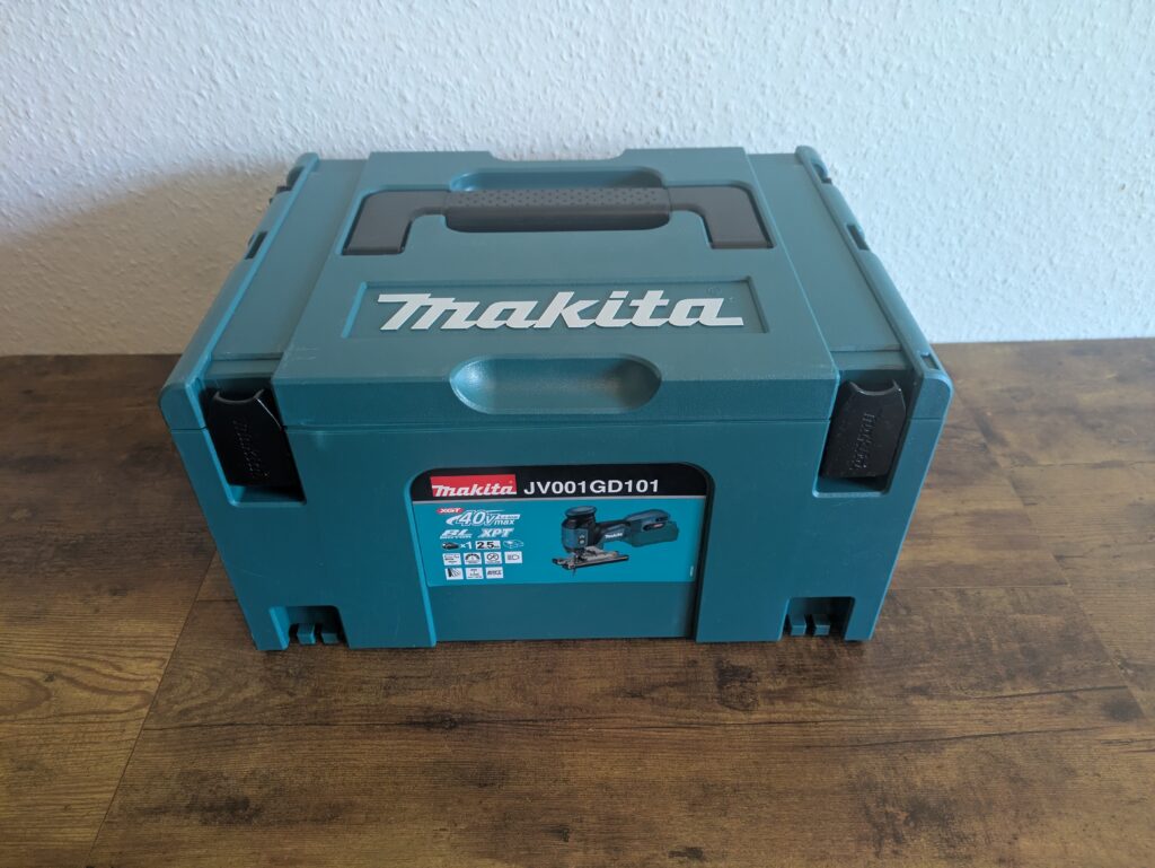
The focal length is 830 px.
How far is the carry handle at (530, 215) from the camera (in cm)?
54.9
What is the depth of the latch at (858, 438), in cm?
44.2
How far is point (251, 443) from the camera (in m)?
0.432
